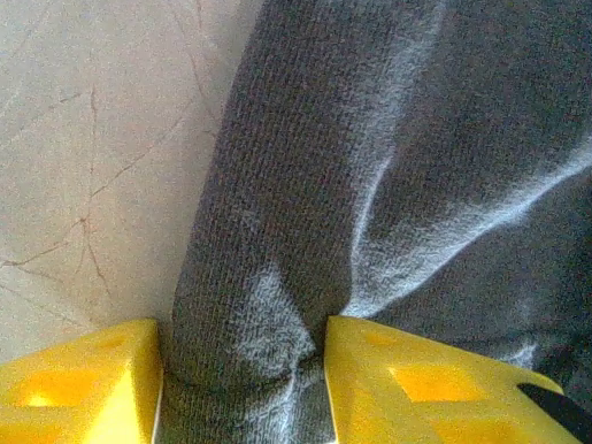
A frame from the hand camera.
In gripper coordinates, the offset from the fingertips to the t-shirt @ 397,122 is 27 mm to the right, 45 mm up and 8 mm forward.
